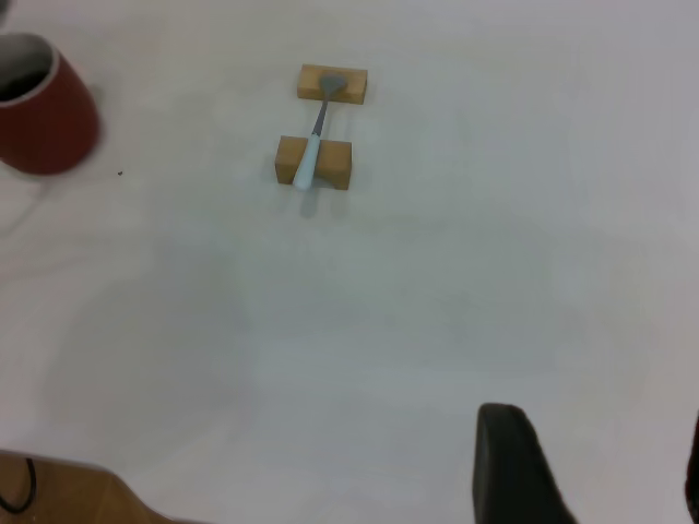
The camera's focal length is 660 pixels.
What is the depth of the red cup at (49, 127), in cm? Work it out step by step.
Real size ≈ 10.5 cm
Endpoints: (49, 43), (49, 174)
Apparent size = 174 − 43 = 131 px
Depth = focal length × real size ÷ apparent size = 660 × 10.5 ÷ 131 = 52.9 cm
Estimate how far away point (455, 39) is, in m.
0.640
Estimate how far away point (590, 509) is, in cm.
43.1
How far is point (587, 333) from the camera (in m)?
0.490
